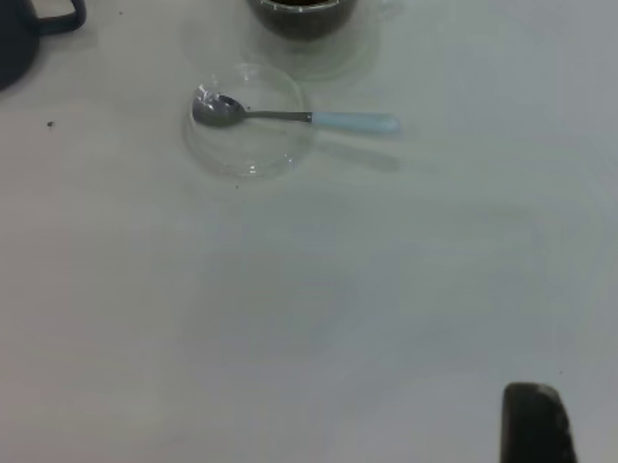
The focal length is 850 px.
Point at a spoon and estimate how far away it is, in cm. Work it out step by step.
Pixel: (212, 110)
Endpoints: (192, 109), (396, 118)
Span in pixels = sqrt((396 - 192)^2 + (118 - 109)^2) = 204 px
Physical span ≈ 13.6 cm
Depth = focal length * physical span / span in pixels = 850 * 13.6 / 204 = 56.7 cm
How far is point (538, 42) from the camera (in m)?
0.619
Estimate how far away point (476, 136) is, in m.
0.572
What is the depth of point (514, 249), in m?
0.528
